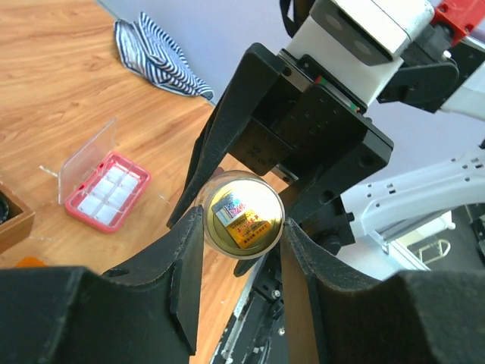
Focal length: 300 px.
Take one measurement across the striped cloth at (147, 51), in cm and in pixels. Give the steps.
Physical size ≈ 22.8 cm
Edge pixels: (116, 20), (192, 96)
Size in the image = √((192 − 116)² + (96 − 20)²) = 107 px
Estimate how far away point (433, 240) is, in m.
2.25
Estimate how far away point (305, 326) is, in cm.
7.1
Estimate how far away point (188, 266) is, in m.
0.08
